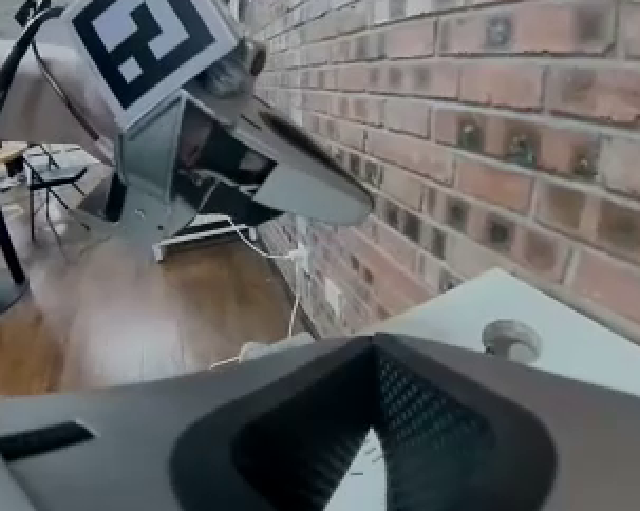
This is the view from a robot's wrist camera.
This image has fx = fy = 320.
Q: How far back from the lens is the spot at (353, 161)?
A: ~65 centimeters.
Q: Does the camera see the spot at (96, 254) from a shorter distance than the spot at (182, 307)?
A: No.
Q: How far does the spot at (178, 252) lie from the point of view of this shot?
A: ~186 centimeters.
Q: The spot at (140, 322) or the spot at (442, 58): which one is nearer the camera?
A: The spot at (442, 58).
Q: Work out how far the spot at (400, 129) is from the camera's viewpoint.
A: ~48 centimeters.
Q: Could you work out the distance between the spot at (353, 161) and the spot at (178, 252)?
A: ~152 centimeters.
